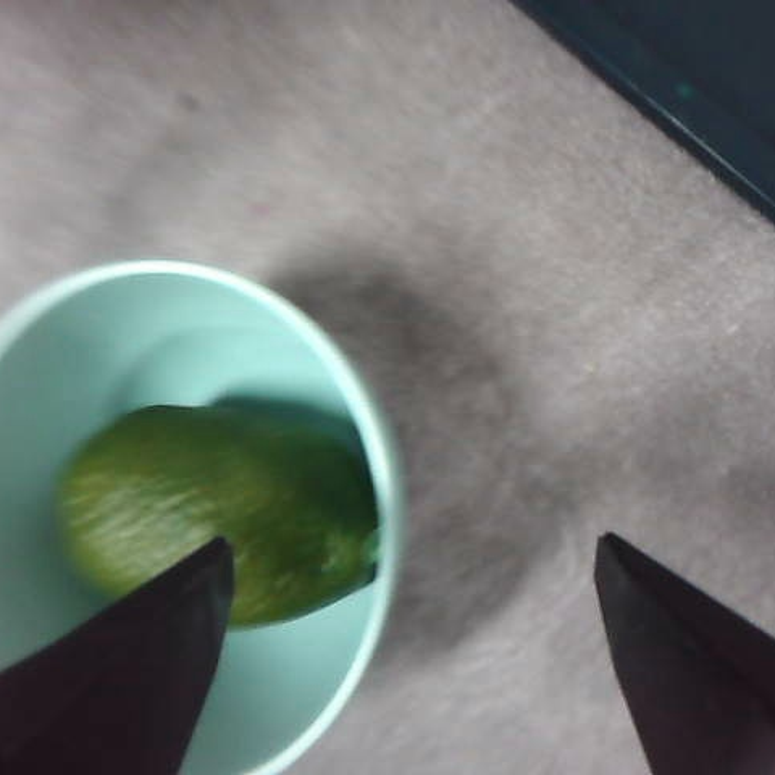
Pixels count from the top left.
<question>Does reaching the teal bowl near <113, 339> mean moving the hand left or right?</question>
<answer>left</answer>
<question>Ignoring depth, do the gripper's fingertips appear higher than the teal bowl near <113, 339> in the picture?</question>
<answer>no</answer>
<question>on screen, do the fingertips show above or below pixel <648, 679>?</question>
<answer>above</answer>
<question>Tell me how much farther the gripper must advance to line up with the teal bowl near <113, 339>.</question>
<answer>7.5 centimeters</answer>
